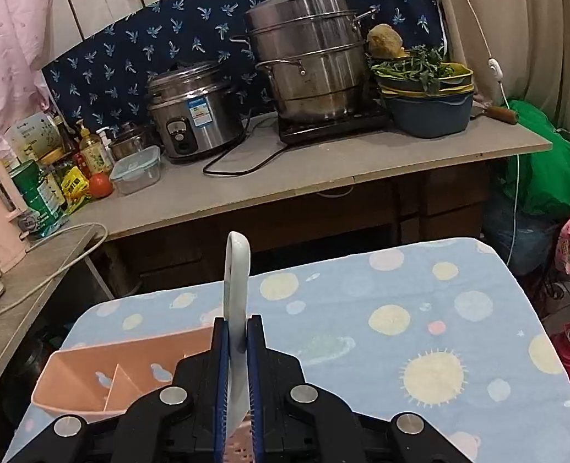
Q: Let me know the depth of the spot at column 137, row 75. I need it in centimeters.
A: 103.8 cm
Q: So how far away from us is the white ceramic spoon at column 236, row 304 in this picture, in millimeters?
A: 105 mm
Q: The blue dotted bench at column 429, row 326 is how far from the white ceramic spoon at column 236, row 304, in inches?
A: 12.0 in
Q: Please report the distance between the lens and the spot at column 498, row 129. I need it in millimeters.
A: 685 mm
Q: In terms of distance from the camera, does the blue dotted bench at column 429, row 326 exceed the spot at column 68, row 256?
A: no
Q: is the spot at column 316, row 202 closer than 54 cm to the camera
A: no
